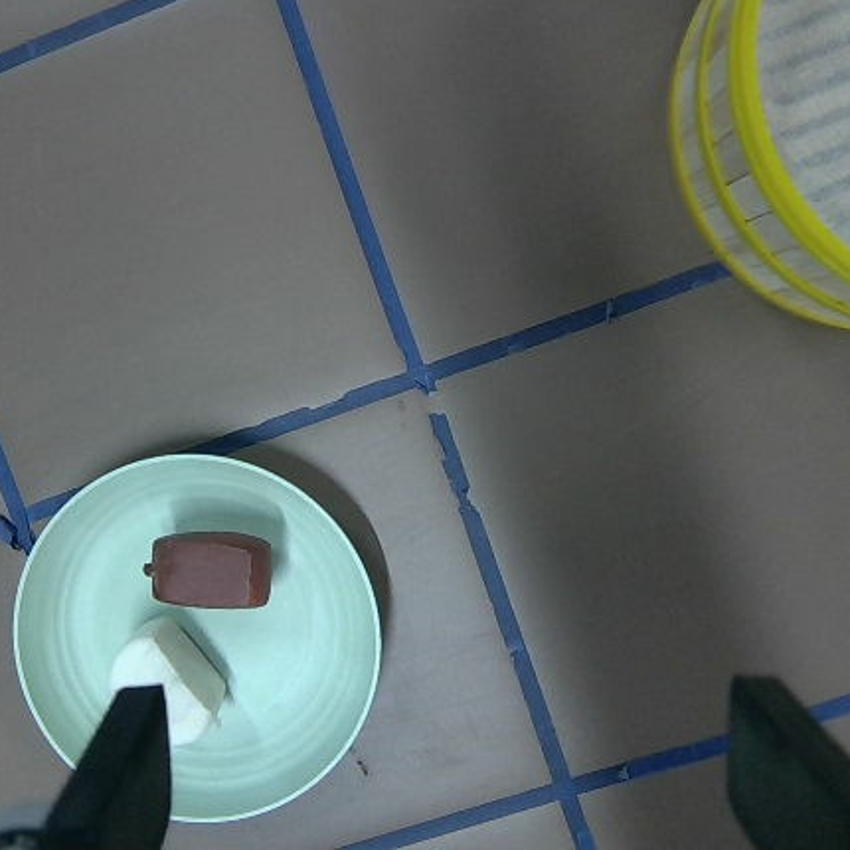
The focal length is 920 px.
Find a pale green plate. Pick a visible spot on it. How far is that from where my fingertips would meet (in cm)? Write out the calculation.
Where the fingertips would meet: at (442, 707), depth ≈ 16.0 cm
Pale green plate: at (297, 661), depth ≈ 50.0 cm
Forward = object depth - fingertip depth = 50.0 - 16.0 = 34.0 cm
Right of the fingertips ≈ -5.3 cm
Down from the fingertips ≈ 9.6 cm
Distance = √(forward² + right² + down²) = √(34.0² + (-5.3)² + 9.6²) = 35.7 cm
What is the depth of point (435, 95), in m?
0.484
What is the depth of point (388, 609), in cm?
50.1
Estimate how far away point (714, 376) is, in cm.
47.9
